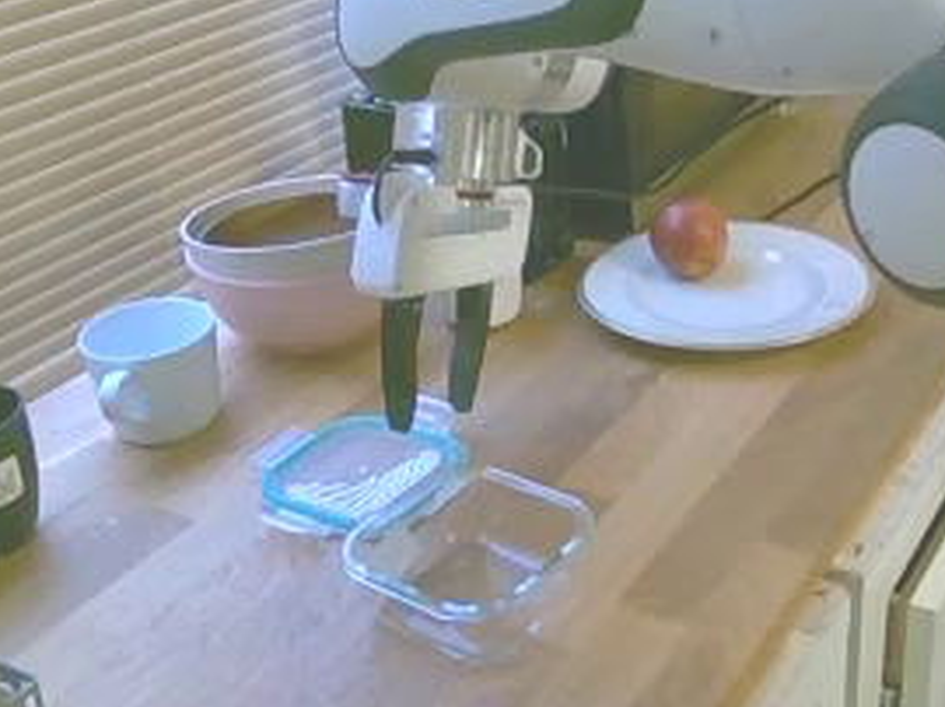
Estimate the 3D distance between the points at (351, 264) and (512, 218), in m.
0.175
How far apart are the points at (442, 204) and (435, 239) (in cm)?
2.4
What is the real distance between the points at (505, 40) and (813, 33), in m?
0.176
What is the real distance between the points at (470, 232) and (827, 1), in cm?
41.0
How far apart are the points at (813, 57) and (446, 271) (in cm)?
37.6
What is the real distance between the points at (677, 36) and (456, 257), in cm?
32.7
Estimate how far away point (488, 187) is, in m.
0.970
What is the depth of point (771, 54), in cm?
66.4
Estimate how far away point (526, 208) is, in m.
1.048
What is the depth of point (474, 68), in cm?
82.5
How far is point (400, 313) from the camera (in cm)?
94.0
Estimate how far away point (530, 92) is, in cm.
86.2
